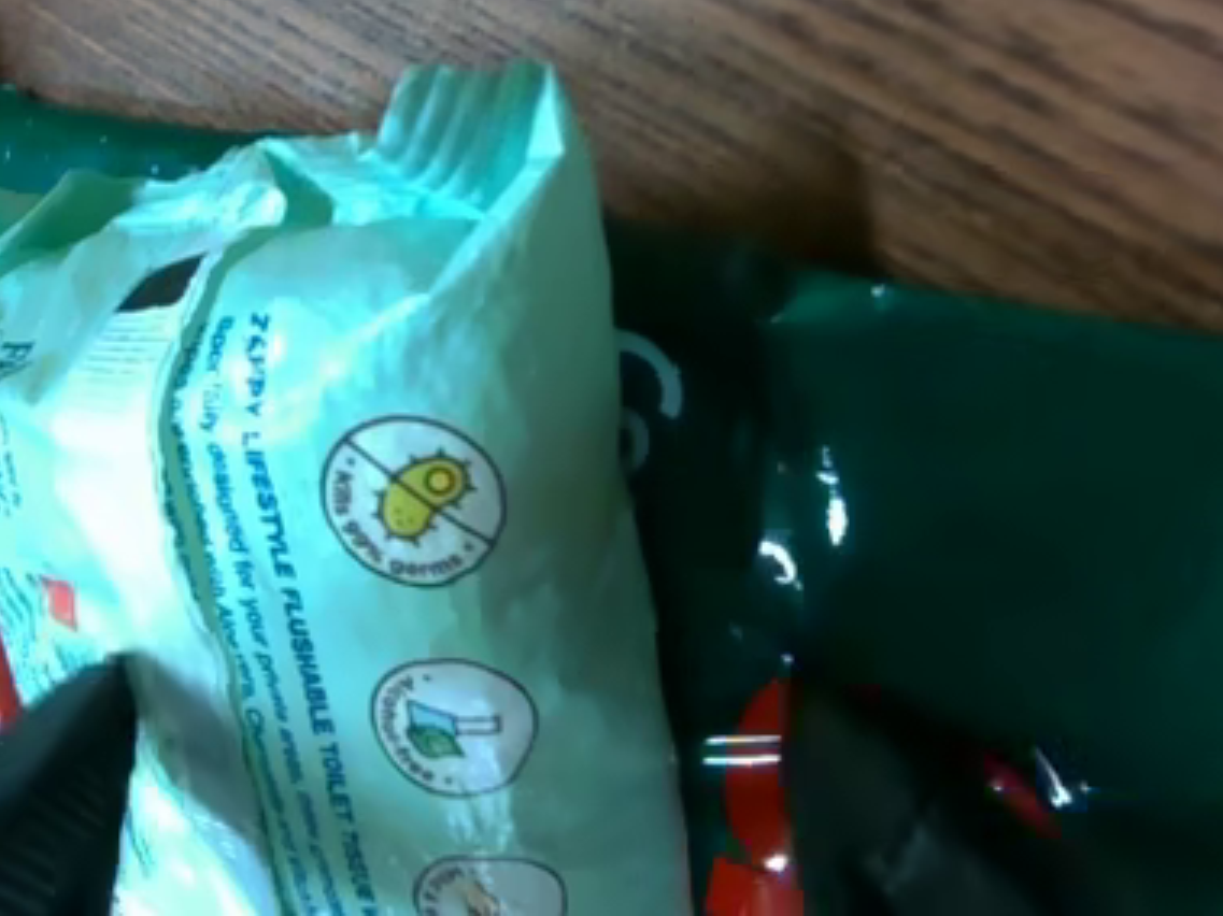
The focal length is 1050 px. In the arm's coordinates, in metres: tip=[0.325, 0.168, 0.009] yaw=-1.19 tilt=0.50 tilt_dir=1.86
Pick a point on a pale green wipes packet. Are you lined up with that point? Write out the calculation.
Pale green wipes packet: at (372, 559)
Where the gripper would land: (456, 715)
Error right in the picture ≈ 0.001 m
Error up in the picture ≈ 0.025 m
Picture right, in the arm's axes = (cos(yaw), sin(yaw)) = (cos(-1.19), sin(-1.19)) = (0.372, -0.928)
Picture up, in the arm's axes = (-sin(yaw), cos(yaw)) = (0.928, 0.372)
Move = error right × picture right + error up × picture up = 0.001 × (0.372, -0.928) + 0.025 × (0.928, 0.372) = (0.024, 0.008) m
Goal = tip + move = (0.325, 0.168) + (0.024, 0.008) = (0.349, 0.176) m
Distance to move = √(0.024² + 0.008²) = 0.025 m
Lined up (within 0.02 m)? 0.025 ≥ 0.02, so no
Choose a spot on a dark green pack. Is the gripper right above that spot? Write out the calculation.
Dark green pack: at (1114, 559)
Where the gripper would land: (456, 715)
Error right in the picture ≈ 0.047 m
Error up in the picture ≈ 0.023 m
Picture right, in the arm's axes = (cos(yaw), sin(yaw)) = (cos(-1.19), sin(-1.19)) = (0.372, -0.928)
Picture up, in the arm's axes = (-sin(yaw), cos(yaw)) = (0.928, 0.372)
Move = error right × picture right + error up × picture up = 0.047 × (0.372, -0.928) + 0.023 × (0.928, 0.372) = (0.039, -0.035) m
Goal = tip + move = (0.325, 0.168) + (0.039, -0.035) = (0.364, 0.133) m
Distance to move = √(0.039² + (-0.035)²) = 0.052 m
Lined up (within 0.02 m)? 0.052 ≥ 0.02, so no
